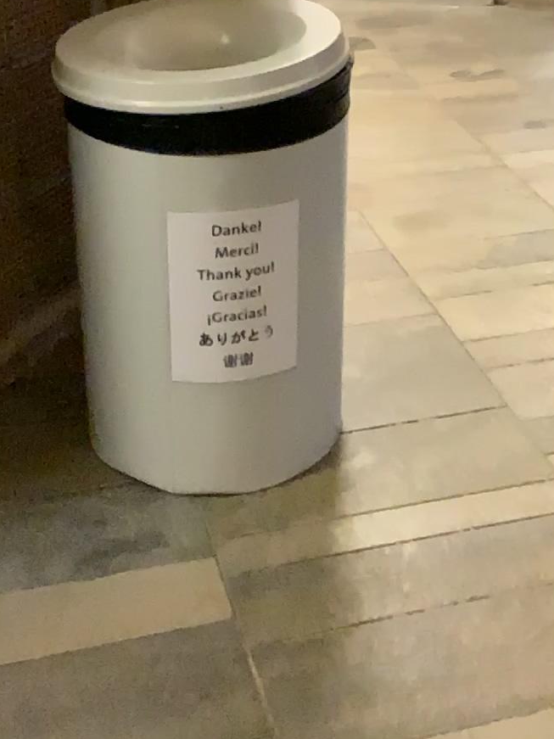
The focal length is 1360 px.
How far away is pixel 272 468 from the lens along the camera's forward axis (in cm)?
225

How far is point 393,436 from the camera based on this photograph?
2.40 metres

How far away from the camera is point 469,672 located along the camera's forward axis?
1911 millimetres

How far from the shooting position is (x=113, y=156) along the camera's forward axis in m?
1.98

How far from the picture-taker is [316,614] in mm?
2017

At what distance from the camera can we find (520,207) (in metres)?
3.21

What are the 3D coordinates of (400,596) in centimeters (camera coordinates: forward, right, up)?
(205, 18, -33)

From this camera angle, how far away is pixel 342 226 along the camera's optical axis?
3.08 meters

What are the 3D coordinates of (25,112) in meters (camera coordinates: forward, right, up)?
(2.44, -0.46, 0.46)

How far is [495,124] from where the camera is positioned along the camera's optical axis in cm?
367

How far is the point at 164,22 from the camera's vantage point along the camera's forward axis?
2.19 meters
